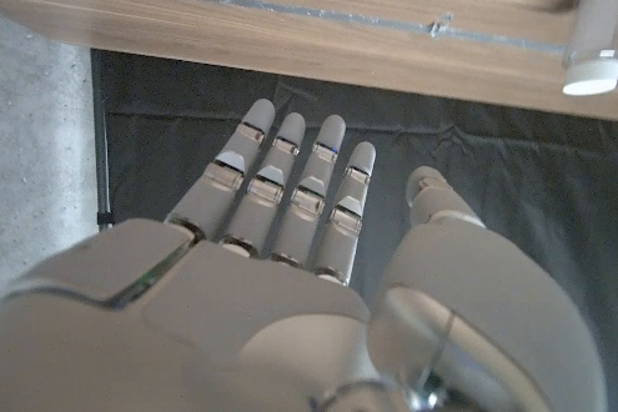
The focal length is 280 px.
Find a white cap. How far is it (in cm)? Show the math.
Location: (592, 75)
Edge pixels: (592, 60), (592, 94)
Size in pixels = 94 - 60 = 34 px
Real size: about 3.1 cm
Depth = focal length * real size / size in pixels = 280 * 3.1 / 34 = 25.5 cm
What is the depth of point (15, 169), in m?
0.475
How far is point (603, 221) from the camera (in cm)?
68.3
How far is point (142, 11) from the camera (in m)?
0.375
